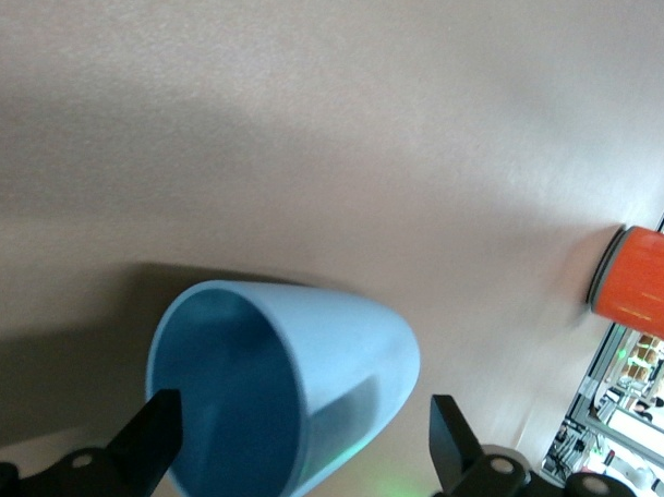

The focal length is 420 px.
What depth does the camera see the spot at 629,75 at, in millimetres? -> 460 mm
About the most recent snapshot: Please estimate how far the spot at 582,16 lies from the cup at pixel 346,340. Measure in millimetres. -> 326 mm
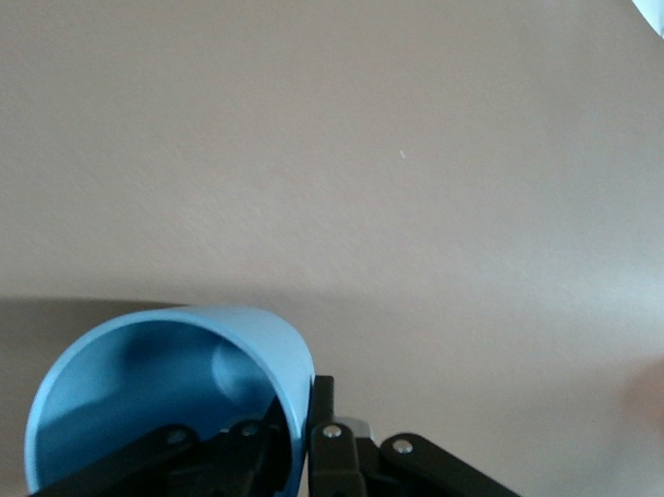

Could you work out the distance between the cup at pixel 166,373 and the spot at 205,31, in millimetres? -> 163 mm
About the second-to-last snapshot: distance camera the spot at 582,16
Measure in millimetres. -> 321 mm
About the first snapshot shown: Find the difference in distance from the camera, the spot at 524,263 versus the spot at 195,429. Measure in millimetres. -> 267 mm
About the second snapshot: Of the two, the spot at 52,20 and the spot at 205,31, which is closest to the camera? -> the spot at 52,20
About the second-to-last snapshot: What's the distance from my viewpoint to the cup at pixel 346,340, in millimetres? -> 151 mm
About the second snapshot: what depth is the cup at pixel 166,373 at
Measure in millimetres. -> 168 mm
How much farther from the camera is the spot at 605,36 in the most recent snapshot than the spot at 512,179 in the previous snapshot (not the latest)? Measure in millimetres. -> 141 mm
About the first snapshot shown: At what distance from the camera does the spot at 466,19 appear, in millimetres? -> 220 mm
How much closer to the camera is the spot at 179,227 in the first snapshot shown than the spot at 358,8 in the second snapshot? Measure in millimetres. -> 121 mm
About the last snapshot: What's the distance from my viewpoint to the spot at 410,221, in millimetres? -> 297 mm
